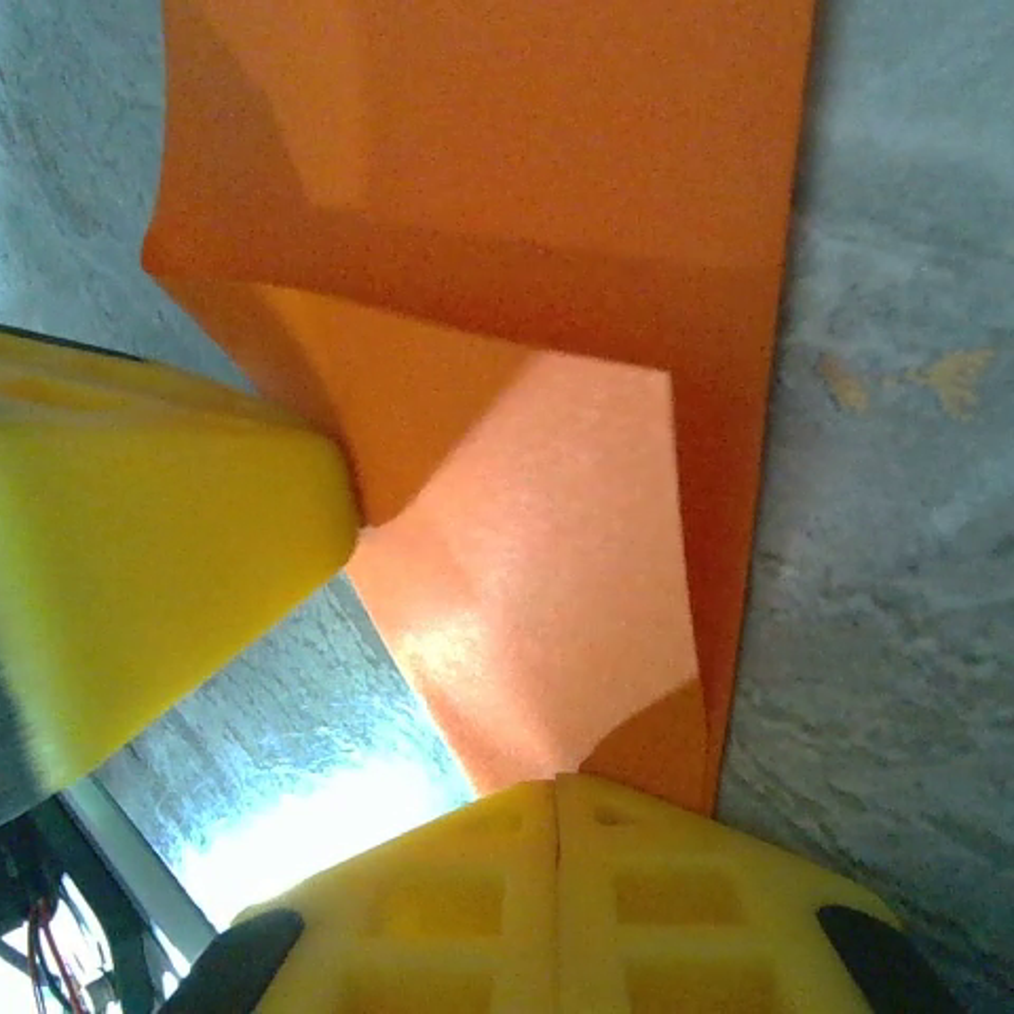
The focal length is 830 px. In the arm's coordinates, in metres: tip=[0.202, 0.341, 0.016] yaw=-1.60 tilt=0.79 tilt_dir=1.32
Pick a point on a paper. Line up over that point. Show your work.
Paper: pixel (476, 233)
Where the gripper would land: (574, 811)
Gap right in the picture: about -0.008 m
Gap up in the picture: about 0.064 m
Picture right, in the arm's axes = (cos(yaw), sin(yaw)) = (cos(-1.60), sin(-1.60)) = (-0.029, -1.000)
Picture up, in the arm's axes = (-sin(yaw), cos(yaw)) = (1.000, -0.029)
Move = gap right * picture right + gap up * picture up = -0.008 * (-0.029, -1.000) + 0.064 * (1.000, -0.029) = (0.064, 0.006) m
New position = tip + move = (0.202, 0.341) + (0.064, 0.006) = (0.266, 0.347) m
Distance to move = sqrt(0.064^2 + 0.006^2) = 0.064 m
Lined up to begin with (within 0.02 m)? 0.064 >= 0.02, so no
